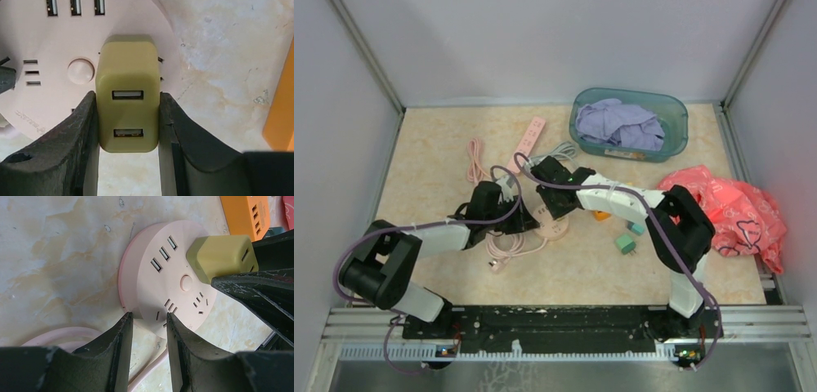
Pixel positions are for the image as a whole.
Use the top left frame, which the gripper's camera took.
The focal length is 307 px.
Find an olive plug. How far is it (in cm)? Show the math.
Pixel: (127, 69)
Endpoints: (96, 94), (160, 94)
Size in the image = 160 - 96 = 64 px
Actual size ~ 2.5 cm
Distance from the camera = focal length * actual size / size in the image = 307 * 2.5 / 64 = 12.0 cm
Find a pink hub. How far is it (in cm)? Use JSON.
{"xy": [46, 41], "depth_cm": 15.8}
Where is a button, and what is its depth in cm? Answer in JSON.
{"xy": [81, 71], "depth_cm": 16.3}
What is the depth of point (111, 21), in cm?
15.5
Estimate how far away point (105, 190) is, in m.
0.233
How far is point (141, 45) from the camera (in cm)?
14.1
